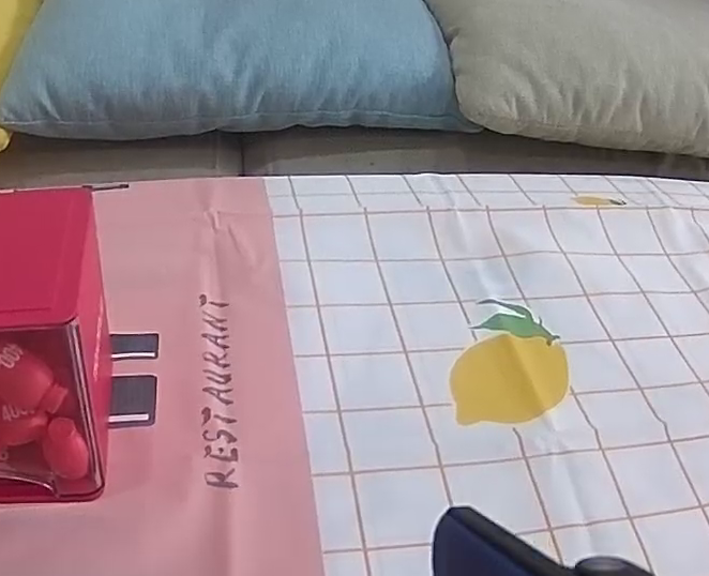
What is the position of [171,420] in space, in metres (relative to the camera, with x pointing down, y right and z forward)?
(0.072, -0.098, 0.427)

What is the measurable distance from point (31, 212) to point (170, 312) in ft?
0.467

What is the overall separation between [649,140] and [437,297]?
1.056 ft

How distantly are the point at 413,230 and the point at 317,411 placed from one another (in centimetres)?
19.9

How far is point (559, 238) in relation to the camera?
0.607 m

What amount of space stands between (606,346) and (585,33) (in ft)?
1.135

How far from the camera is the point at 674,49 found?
72.3 centimetres

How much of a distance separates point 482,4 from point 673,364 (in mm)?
409

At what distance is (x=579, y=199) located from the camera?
0.655 meters

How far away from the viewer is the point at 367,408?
45.1 cm

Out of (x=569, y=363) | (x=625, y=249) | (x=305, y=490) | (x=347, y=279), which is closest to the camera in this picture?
(x=305, y=490)

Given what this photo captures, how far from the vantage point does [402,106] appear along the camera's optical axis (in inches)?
27.66

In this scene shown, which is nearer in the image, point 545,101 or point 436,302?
point 436,302

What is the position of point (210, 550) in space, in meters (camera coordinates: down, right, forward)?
(0.124, -0.065, 0.362)

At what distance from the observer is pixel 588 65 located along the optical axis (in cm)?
69.5

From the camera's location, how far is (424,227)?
1.972 feet

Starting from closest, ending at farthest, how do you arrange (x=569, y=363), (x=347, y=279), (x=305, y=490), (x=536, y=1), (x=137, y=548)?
(x=137, y=548) → (x=305, y=490) → (x=569, y=363) → (x=347, y=279) → (x=536, y=1)

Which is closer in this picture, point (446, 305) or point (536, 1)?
point (446, 305)

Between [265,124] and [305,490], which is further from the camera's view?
[265,124]

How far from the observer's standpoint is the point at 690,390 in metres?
0.484

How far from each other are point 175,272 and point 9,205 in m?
0.168

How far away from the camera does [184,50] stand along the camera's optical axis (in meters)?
0.656

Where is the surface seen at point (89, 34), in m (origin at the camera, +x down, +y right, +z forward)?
(-0.227, -0.226, 0.660)
